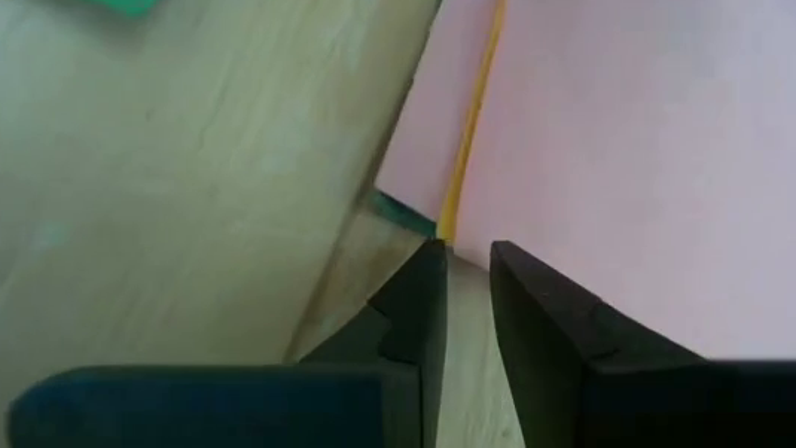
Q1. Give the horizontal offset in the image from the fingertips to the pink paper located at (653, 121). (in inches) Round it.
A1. 3in right to line up with the pink paper located at (653, 121).

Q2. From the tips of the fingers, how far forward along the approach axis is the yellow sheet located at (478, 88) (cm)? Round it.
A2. The yellow sheet located at (478, 88): 4cm.

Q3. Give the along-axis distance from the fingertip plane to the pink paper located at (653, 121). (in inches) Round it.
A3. It's 4in.

